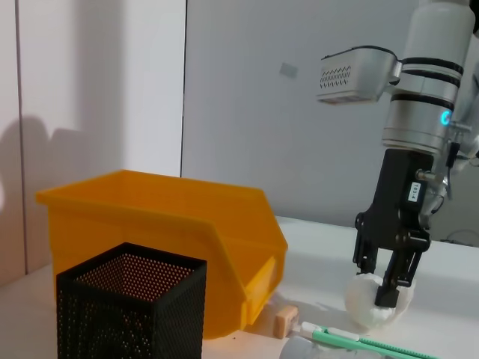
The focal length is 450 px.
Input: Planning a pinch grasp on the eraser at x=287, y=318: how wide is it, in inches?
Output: 1.4in
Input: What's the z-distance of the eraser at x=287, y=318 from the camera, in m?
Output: 0.426m
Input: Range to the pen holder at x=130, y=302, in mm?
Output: 263mm
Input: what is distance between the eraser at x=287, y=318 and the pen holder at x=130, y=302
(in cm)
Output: 20.4cm
